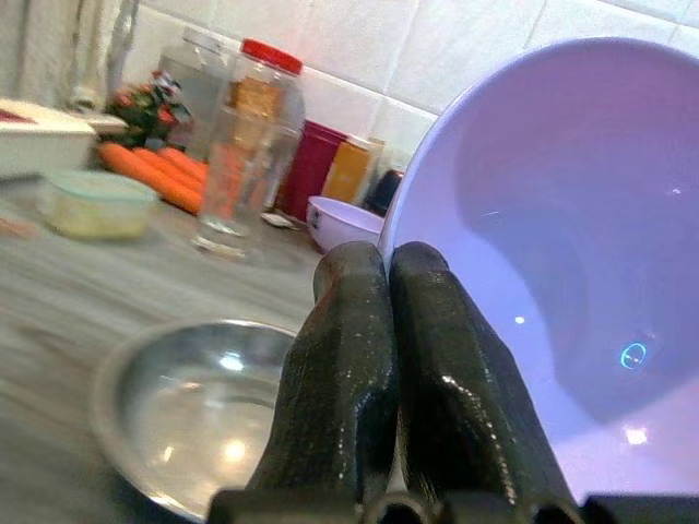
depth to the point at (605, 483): 13.6 cm.
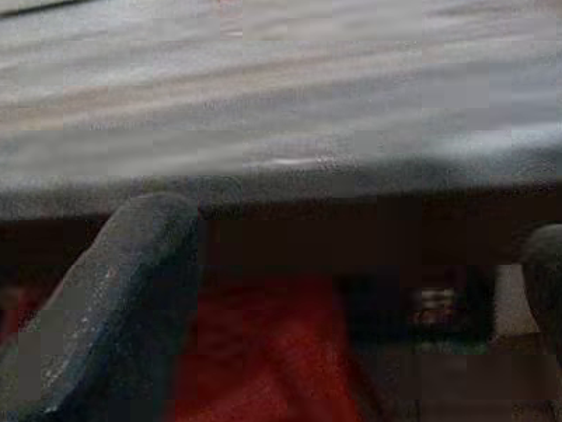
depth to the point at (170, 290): 8.3 cm.
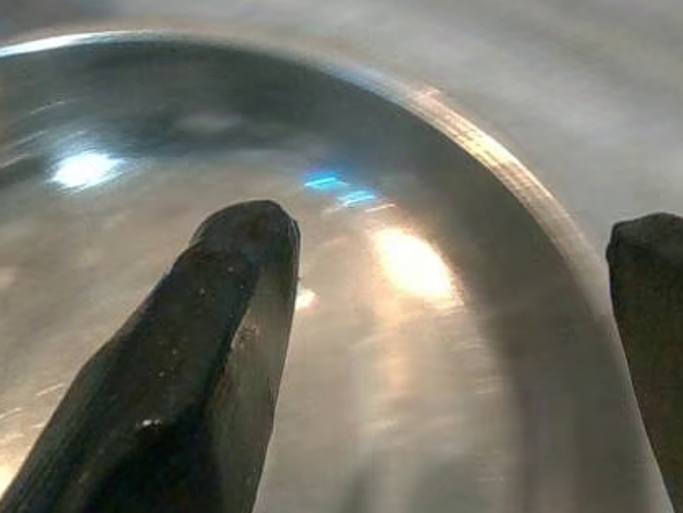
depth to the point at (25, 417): 13.2 cm.
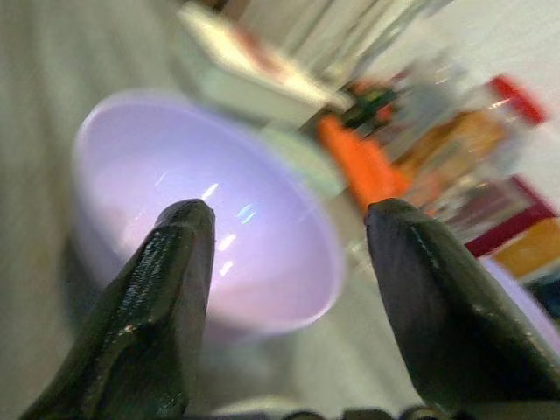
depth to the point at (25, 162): 17.3 cm.
